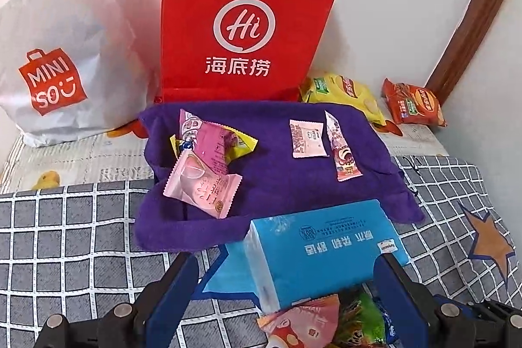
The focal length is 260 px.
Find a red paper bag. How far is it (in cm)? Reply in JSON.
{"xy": [246, 12], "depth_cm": 29.0}
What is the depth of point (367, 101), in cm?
50.5
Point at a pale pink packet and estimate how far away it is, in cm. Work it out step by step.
Position in the image: (194, 183)
Edges: (172, 170), (233, 196)
Size in pixels = sqrt((233 - 172)^2 + (196 - 170)^2) = 66 px
Actual size: about 6.9 cm
Distance from the camera = focal length * actual size / size in pixels = 260 * 6.9 / 66 = 27.2 cm
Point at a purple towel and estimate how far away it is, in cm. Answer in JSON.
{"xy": [280, 184], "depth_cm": 34.5}
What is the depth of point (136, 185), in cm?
28.2
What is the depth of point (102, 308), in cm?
19.0
